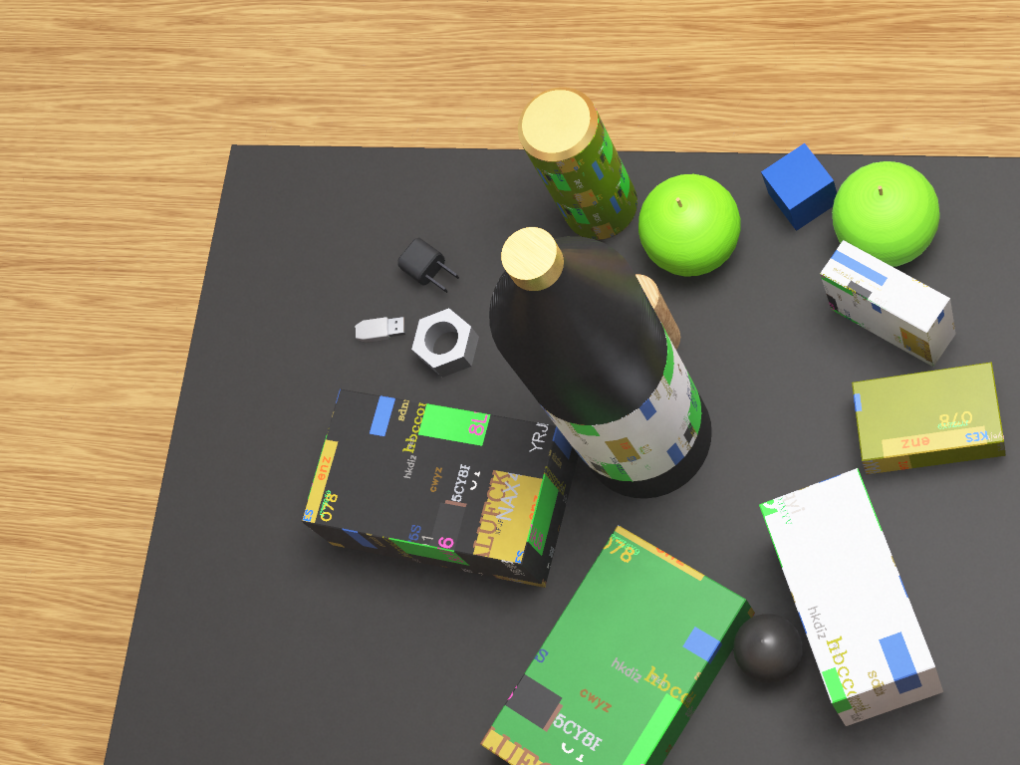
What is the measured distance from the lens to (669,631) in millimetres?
1222

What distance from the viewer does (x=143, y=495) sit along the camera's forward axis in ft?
7.120

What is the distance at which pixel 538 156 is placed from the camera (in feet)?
4.112

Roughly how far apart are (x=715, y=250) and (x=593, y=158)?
0.105 metres

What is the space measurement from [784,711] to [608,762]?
117 mm

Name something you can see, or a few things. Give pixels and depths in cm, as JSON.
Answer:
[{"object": "box", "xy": [442, 486], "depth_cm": 127.0}]

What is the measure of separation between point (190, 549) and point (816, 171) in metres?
0.504

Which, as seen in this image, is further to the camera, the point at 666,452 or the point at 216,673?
the point at 216,673

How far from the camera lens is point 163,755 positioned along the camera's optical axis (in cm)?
132.6

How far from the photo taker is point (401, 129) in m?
2.240

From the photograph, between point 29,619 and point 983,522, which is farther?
point 29,619

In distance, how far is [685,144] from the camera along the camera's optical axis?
2.138 metres

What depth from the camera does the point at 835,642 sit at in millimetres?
1152

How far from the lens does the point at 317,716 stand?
1306mm

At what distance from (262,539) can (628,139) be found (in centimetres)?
93.3

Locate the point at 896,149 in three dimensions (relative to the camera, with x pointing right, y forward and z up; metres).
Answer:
(0.409, 2.070, 0.246)

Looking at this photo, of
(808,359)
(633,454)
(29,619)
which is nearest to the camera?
(633,454)

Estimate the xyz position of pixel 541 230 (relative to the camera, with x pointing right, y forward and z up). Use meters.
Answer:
(0.017, 1.031, 0.080)
